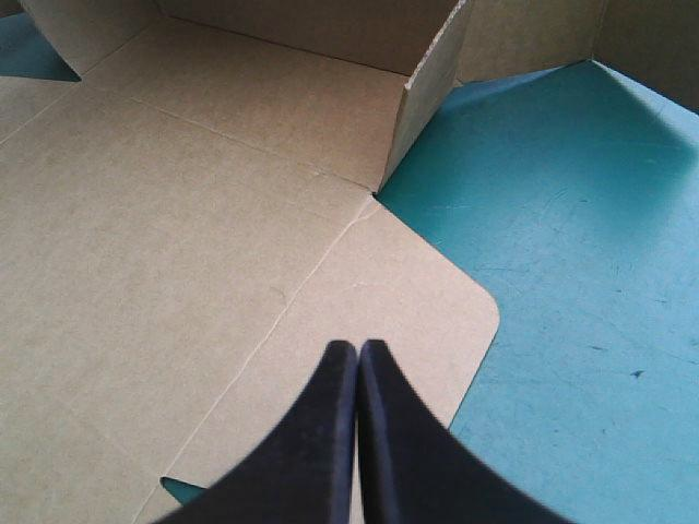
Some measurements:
From the lens, the short side wall at pixel column 426, row 98 is about 306 mm away.
The camera sees the spot at pixel column 322, row 55 at a depth of 415 mm.
The spot at pixel column 347, row 233 appears at a camera distance of 316 mm.
Between the spot at pixel column 26, row 438 and the spot at pixel column 590, row 195, the one that comes first in depth is the spot at pixel column 26, row 438.
The distance of the spot at pixel column 160, row 299 from the short side wall at pixel column 426, row 98 is about 188 mm.
